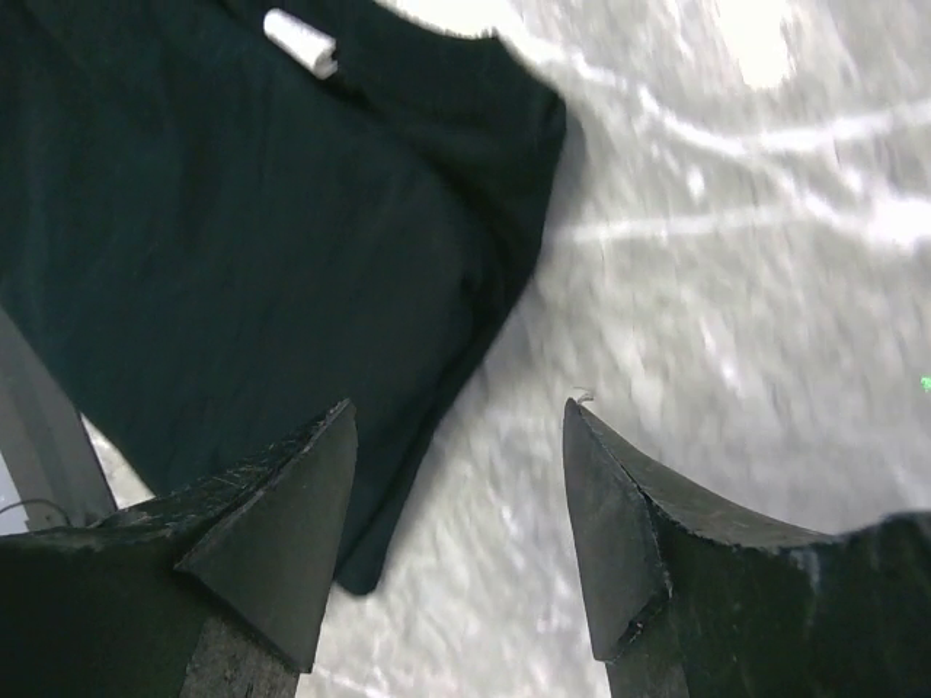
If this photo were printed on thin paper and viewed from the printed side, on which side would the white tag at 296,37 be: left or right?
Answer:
left
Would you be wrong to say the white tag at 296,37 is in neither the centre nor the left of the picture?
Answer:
yes
